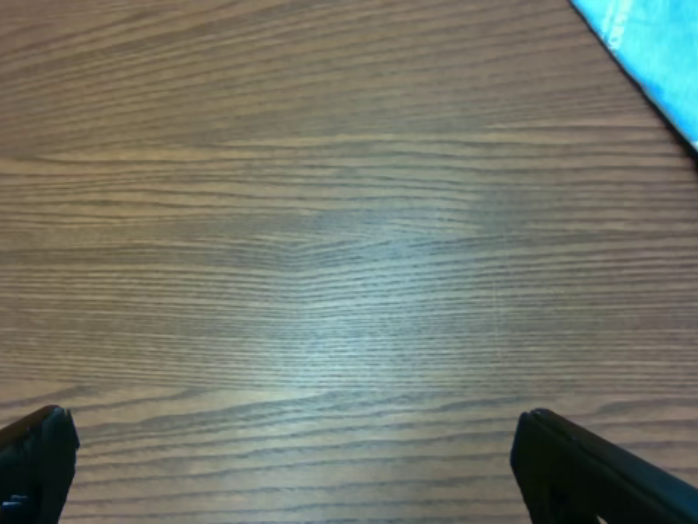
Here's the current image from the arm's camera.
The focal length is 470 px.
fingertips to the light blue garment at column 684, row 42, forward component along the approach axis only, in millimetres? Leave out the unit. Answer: 231
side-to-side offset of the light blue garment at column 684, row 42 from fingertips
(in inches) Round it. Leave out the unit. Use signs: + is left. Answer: -9
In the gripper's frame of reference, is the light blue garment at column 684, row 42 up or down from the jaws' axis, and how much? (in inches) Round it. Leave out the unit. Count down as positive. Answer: -3
